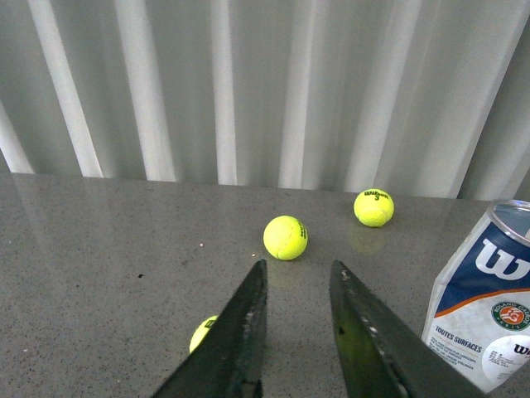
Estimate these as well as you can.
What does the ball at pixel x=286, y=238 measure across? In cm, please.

Approx. 6.5 centimeters

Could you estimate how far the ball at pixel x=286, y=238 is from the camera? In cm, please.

Approx. 47.6 centimeters

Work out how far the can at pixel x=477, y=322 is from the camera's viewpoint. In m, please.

Approx. 0.294 meters

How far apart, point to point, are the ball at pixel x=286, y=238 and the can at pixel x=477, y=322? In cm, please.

Approx. 24.9 centimeters

